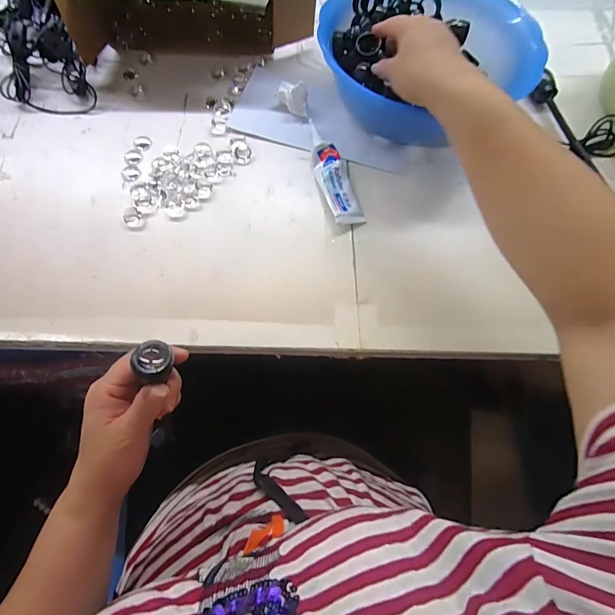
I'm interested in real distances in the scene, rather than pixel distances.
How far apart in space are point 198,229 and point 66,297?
152 mm

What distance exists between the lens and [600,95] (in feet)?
1.528

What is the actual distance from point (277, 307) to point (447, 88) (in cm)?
24.6

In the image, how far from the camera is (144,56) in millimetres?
456

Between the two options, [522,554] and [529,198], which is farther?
[529,198]

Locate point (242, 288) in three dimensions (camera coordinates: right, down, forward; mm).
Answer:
(-70, -23, 367)

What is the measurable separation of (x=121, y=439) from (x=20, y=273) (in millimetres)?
231

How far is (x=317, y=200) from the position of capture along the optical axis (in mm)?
405

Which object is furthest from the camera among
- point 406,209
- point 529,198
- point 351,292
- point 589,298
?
point 406,209

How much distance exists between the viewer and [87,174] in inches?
15.46

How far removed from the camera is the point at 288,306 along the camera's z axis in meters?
0.364

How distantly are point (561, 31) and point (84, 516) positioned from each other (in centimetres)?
81.8

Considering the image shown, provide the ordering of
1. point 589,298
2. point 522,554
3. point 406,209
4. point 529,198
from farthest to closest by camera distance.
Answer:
point 406,209 → point 529,198 → point 589,298 → point 522,554

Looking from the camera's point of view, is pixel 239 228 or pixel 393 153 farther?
pixel 393 153

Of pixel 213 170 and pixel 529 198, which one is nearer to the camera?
pixel 529 198

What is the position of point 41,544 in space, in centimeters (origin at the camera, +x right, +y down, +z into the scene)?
(-19.9, 17.3, 26.8)

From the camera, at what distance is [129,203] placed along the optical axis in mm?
387

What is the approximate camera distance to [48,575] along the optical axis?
0.259 metres

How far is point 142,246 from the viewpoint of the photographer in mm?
374

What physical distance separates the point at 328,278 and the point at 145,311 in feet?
0.627

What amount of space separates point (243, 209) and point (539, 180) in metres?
0.276

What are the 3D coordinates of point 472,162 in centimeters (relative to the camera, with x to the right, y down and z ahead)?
(13.6, -12.4, 29.7)

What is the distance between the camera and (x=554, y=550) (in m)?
0.211
